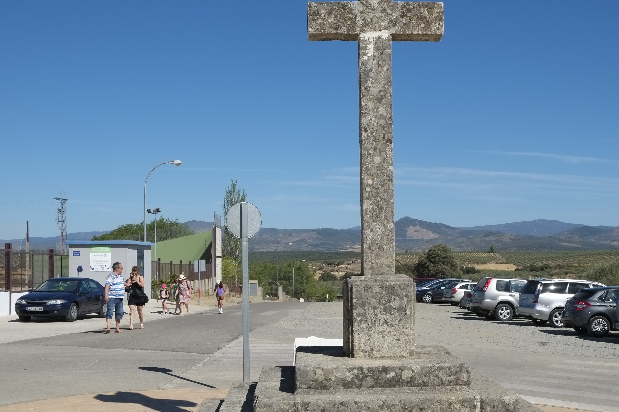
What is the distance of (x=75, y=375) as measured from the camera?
40.4 ft

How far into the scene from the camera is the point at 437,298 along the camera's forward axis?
138 feet

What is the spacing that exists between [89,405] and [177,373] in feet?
10.1

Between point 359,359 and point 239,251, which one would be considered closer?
point 359,359

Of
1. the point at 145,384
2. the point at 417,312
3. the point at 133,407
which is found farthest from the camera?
the point at 417,312

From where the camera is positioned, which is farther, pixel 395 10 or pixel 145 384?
pixel 145 384

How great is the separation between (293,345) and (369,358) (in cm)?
1105

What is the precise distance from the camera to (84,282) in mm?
25592

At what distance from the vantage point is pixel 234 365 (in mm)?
13771

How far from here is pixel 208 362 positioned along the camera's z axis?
562 inches

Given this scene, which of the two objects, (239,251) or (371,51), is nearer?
(371,51)

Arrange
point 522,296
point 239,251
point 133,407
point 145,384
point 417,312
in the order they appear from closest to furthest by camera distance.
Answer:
point 133,407, point 145,384, point 522,296, point 417,312, point 239,251

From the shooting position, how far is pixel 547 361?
581 inches

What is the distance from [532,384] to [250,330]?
33.0ft

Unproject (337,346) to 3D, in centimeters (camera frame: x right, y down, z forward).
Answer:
(27, 135, 724)

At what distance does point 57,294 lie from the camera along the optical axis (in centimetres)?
2419

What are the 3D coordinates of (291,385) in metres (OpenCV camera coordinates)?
(-0.15, 1.45, 6.07)

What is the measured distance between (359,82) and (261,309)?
29324mm

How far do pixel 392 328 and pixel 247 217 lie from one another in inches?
177

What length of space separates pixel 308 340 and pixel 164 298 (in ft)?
70.7

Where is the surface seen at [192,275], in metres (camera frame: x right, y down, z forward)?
(-8.39, 5.01, 54.80)

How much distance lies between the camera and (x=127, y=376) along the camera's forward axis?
12.3 metres

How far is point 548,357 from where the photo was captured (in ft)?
50.7
